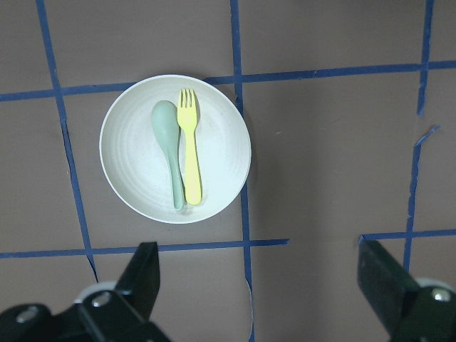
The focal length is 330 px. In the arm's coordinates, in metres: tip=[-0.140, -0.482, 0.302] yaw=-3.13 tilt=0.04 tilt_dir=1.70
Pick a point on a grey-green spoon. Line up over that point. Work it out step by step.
Grey-green spoon: at (165, 126)
Going straight down, the gripper lands at: (246, 146)
Error right in the image ≈ -0.105 m
Error up in the image ≈ 0.026 m
Image right, in the arm's axes = (cos(yaw), sin(yaw)) = (cos(-3.13), sin(-3.13)) = (-1.000, -0.012)
Image up, in the arm's axes = (-sin(yaw), cos(yaw)) = (0.012, -1.000)
Move = error right × image right + error up × image up = -0.105 × (-1.000, -0.012) + 0.026 × (0.012, -1.000) = (0.105, -0.025) m
New position = tip + move = (-0.140, -0.482) + (0.105, -0.025) = (-0.035, -0.507) m
Distance to move = √(0.105² + (-0.025)²) = 0.108 m
Lined up before moving (within 0.02 m)? 0.108 ≥ 0.02, so no
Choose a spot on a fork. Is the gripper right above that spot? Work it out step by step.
Fork: at (187, 120)
Going straight down, the gripper lands at: (246, 146)
Error right in the image ≈ -0.076 m
Error up in the image ≈ 0.033 m
Image right, in the arm's axes = (cos(yaw), sin(yaw)) = (cos(-3.13), sin(-3.13)) = (-1.000, -0.012)
Image up, in the arm's axes = (-sin(yaw), cos(yaw)) = (0.012, -1.000)
Move = error right × image right + error up × image up = -0.076 × (-1.000, -0.012) + 0.033 × (0.012, -1.000) = (0.076, -0.032) m
New position = tip + move = (-0.140, -0.482) + (0.076, -0.032) = (-0.064, -0.514) m
Distance to move = √(0.076² + (-0.032)²) = 0.082 m
Lined up (within 0.02 m)? 0.082 ≥ 0.02, so no
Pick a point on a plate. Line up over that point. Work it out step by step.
Plate: at (133, 162)
Going straight down, the gripper lands at: (246, 146)
Error right in the image ≈ -0.155 m
Error up in the image ≈ -0.024 m
Image right, in the arm's axes = (cos(yaw), sin(yaw)) = (cos(-3.13), sin(-3.13)) = (-1.000, -0.012)
Image up, in the arm's axes = (-sin(yaw), cos(yaw)) = (0.012, -1.000)
Move = error right × image right + error up × image up = -0.155 × (-1.000, -0.012) + (-0.024) × (0.012, -1.000) = (0.155, 0.026) m
New position = tip + move = (-0.140, -0.482) + (0.155, 0.026) = (0.015, -0.456) m
Distance to move = √(0.155² + 0.026²) = 0.157 m
Lined up before moving (within 0.02 m)? 0.157 ≥ 0.02, so no
